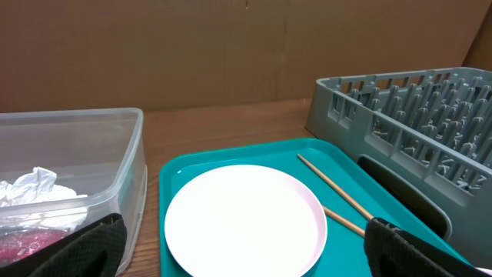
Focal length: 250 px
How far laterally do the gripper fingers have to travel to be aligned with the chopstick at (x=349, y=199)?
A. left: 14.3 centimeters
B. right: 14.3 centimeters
B. right: 14.3 centimeters
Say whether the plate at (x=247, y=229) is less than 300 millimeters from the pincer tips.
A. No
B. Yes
B. Yes
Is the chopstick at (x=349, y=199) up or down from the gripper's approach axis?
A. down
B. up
A. down
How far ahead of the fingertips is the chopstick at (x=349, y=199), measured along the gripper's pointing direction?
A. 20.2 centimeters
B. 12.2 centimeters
A. 20.2 centimeters
